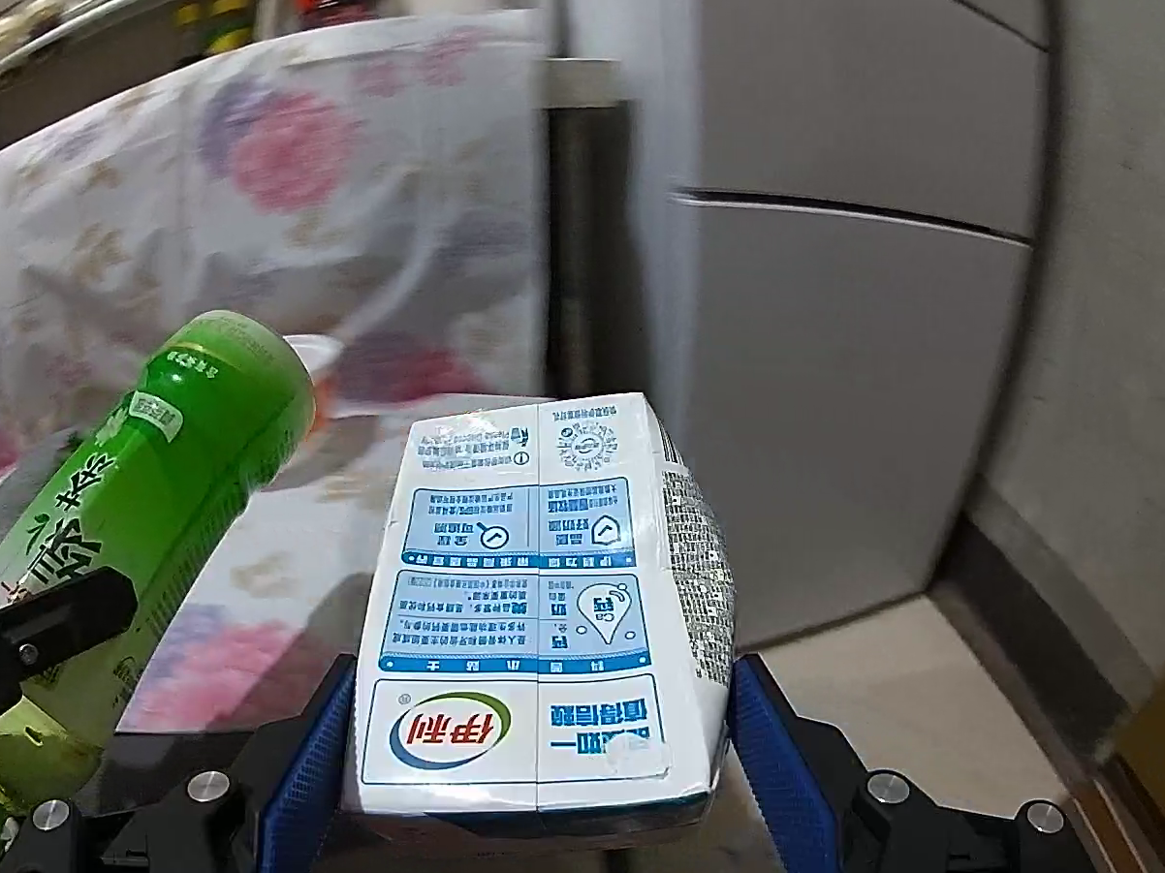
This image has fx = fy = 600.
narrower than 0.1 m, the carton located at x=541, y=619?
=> yes
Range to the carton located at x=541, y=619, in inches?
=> Looks like 4.5 in.
